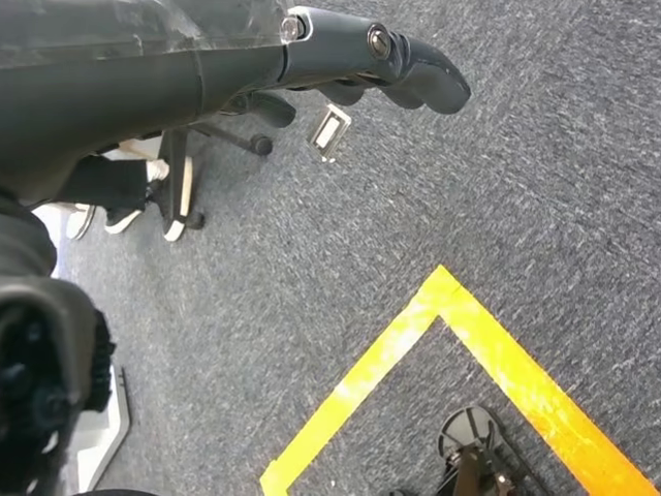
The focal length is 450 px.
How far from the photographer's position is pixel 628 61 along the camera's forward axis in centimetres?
61.8

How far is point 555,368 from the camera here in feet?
1.964

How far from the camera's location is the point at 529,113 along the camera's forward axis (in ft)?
2.365

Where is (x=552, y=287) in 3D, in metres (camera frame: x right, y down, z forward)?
(0.320, 0.058, 0.628)

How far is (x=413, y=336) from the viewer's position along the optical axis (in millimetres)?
796

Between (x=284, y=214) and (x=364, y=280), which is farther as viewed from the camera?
(x=284, y=214)

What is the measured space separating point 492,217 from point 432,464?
1.352 ft

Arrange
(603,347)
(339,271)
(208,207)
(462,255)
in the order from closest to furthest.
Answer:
(603,347), (462,255), (339,271), (208,207)

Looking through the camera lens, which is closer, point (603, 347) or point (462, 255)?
point (603, 347)

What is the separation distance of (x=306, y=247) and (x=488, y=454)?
648 millimetres

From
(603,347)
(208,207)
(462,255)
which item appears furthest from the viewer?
(208,207)

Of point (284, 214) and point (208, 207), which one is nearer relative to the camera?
point (284, 214)

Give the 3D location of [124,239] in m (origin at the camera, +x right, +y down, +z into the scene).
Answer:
(-0.972, -0.041, 2.159)

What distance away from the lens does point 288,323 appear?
3.582ft

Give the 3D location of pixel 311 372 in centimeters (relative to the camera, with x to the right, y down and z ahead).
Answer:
(-4.0, 27.4, 98.7)

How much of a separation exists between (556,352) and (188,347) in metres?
1.157

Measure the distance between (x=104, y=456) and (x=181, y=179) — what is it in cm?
108.2

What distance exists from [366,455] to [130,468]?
44.96 inches

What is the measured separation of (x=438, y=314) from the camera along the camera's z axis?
2.512 ft

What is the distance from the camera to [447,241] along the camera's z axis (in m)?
0.788

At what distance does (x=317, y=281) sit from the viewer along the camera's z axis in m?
1.048

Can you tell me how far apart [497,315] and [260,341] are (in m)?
0.666

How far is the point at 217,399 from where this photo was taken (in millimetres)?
1259
